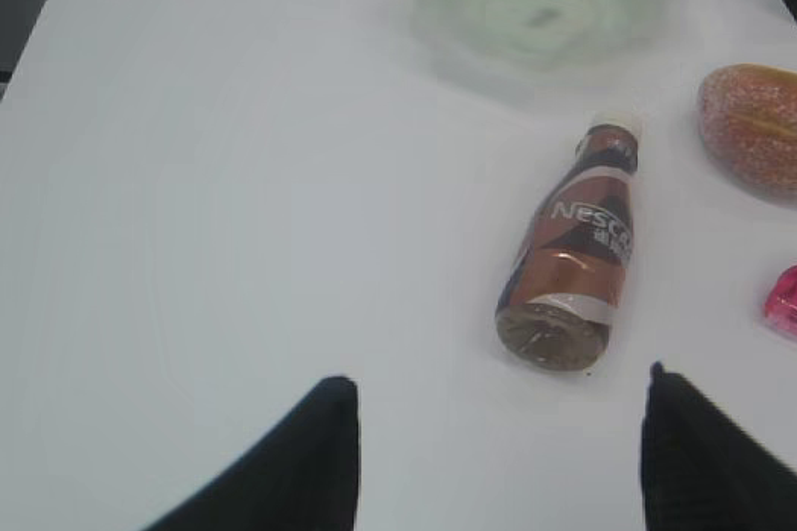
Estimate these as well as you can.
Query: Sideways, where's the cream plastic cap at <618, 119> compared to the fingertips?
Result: Right: 7.4 cm
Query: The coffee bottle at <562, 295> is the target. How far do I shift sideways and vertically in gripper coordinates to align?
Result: Right: 3.1 cm / down: 8.1 cm
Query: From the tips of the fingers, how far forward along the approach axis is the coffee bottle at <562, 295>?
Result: 21.5 cm
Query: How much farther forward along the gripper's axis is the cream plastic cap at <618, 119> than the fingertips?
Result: 34.1 cm
